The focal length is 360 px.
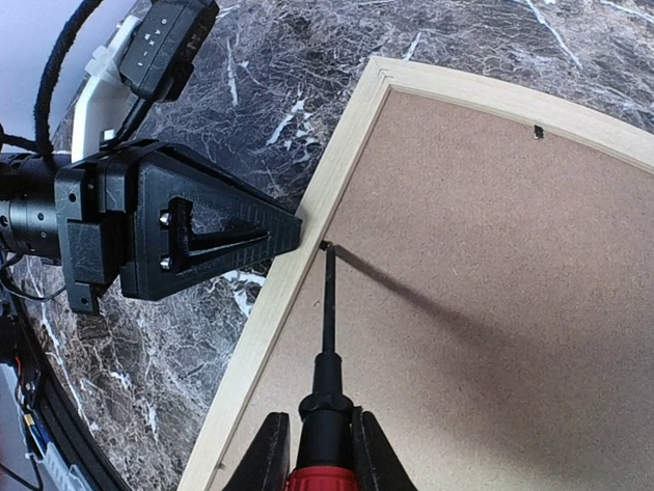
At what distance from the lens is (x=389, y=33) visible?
8.34 inches

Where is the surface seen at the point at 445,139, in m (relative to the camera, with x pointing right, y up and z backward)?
(0.062, 0.055, -0.174)

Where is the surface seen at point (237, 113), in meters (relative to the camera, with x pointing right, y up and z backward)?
(-0.067, 0.098, -0.247)

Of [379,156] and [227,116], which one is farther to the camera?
[227,116]

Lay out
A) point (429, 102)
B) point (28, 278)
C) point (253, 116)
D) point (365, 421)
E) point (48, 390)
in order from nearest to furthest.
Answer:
point (365, 421) < point (429, 102) < point (253, 116) < point (48, 390) < point (28, 278)

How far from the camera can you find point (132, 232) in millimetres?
138

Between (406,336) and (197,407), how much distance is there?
0.145 metres

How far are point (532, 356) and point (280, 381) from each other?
129 millimetres

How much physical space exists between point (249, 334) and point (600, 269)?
7.38 inches

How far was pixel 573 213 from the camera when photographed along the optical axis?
0.467 feet

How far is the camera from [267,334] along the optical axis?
7.54 inches

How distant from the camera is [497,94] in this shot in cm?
16.6

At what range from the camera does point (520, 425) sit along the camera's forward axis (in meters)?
0.132

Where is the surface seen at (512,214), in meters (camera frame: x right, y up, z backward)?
(0.088, 0.015, -0.153)

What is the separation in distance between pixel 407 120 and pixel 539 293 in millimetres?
112

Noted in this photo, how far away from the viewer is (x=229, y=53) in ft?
0.888

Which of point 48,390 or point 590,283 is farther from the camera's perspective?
point 48,390

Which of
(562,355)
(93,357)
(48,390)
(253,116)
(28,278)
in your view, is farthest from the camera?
(28,278)

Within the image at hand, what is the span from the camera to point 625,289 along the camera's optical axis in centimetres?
12.5

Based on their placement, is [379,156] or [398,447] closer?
[398,447]

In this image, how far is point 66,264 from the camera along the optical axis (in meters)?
0.117

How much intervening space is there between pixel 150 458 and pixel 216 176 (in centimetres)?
21.9

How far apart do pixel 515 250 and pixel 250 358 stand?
151 mm
